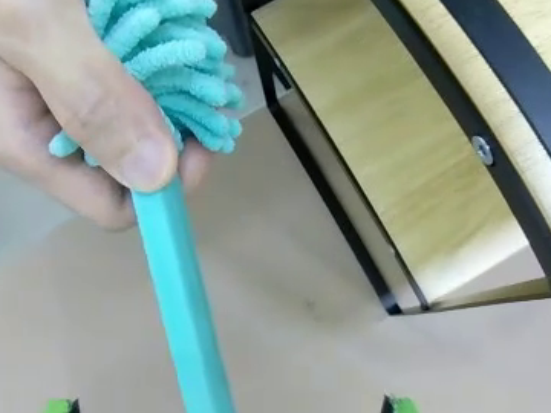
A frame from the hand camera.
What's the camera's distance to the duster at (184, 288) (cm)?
I'd say 14.7 centimetres.
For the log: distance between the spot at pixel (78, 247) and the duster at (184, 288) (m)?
It comes to 0.360 metres.
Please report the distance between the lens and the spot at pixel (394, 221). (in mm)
About 294 millimetres.
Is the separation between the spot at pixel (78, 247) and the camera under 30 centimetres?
nope
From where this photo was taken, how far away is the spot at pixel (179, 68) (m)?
Estimated at 0.152 metres.
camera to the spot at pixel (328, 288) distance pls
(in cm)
I'd say 44.8 centimetres.
